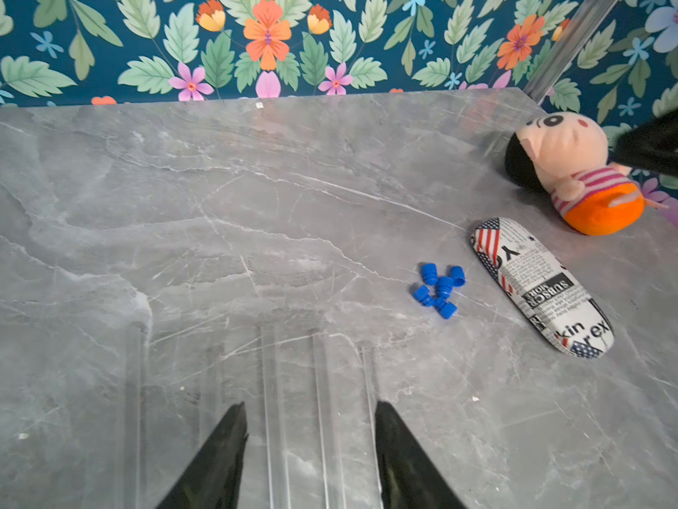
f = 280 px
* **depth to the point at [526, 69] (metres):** 0.63
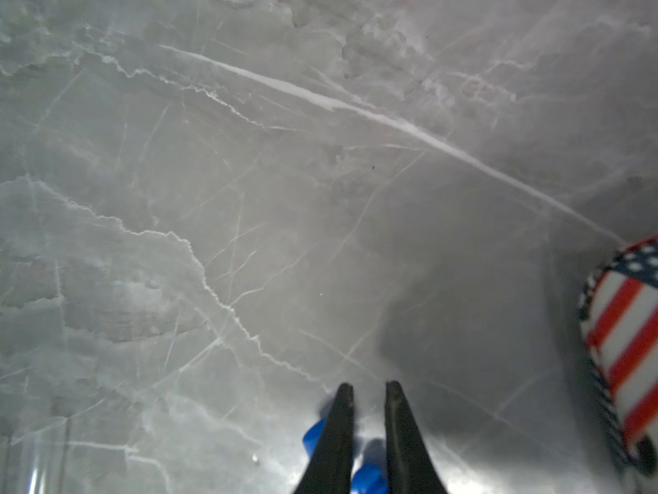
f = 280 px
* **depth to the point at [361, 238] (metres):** 0.12
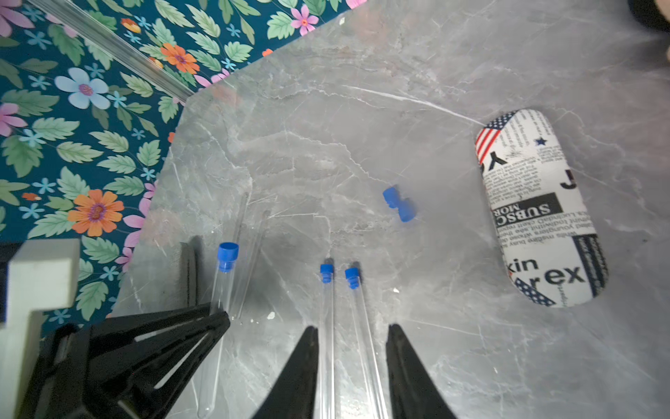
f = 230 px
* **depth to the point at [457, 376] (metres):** 0.20
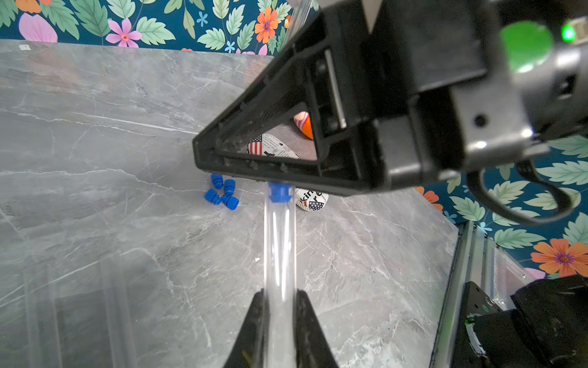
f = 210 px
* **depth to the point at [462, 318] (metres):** 0.32
